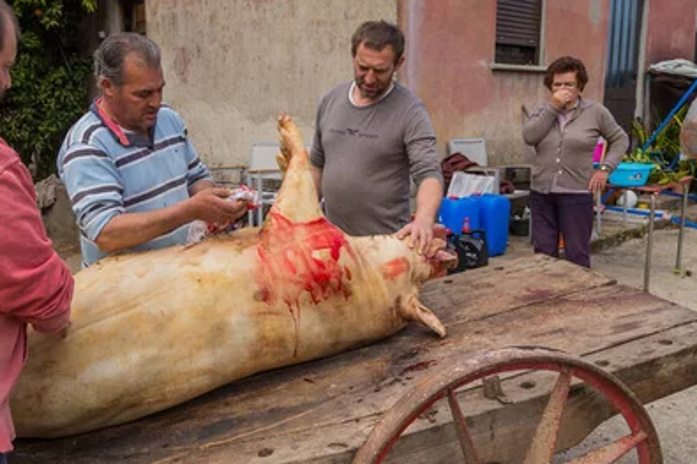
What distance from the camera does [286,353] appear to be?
1.99m

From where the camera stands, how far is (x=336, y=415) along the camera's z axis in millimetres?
1735

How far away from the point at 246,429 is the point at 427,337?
81 cm

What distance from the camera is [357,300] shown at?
211cm

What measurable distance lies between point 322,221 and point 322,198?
1269 millimetres

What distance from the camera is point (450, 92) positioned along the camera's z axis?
6711 mm

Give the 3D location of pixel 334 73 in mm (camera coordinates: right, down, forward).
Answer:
(-145, -1556, 6555)

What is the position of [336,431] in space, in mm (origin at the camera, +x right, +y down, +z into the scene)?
(-32, 493, 1645)

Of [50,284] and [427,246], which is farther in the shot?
[427,246]

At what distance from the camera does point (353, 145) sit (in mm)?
3078

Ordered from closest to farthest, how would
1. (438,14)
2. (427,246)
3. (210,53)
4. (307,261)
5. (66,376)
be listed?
1. (66,376)
2. (307,261)
3. (427,246)
4. (438,14)
5. (210,53)

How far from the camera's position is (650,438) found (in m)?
1.90

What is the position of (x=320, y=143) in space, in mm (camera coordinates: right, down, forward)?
(-143, -436, 3302)

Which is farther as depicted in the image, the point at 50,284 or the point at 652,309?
the point at 652,309

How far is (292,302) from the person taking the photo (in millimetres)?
1974

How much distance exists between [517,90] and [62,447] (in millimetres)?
6776

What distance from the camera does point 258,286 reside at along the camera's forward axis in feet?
6.36

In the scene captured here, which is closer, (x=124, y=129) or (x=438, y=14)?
(x=124, y=129)

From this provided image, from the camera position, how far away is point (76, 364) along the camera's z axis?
64.9 inches

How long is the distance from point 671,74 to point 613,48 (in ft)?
2.96

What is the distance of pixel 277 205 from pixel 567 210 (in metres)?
2.95

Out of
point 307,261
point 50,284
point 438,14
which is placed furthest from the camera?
point 438,14

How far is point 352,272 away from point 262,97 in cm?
546
